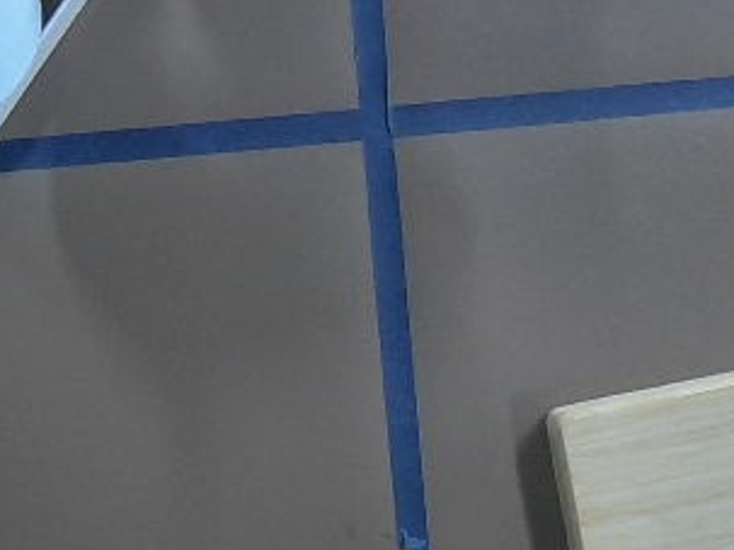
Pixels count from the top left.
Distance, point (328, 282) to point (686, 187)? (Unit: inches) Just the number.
4.5

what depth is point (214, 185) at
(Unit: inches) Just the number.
13.7

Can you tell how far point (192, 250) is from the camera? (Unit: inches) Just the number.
13.7

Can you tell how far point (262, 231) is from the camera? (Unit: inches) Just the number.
13.7

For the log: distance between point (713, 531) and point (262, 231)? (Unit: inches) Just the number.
6.5

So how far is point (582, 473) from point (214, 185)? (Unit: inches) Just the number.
5.6

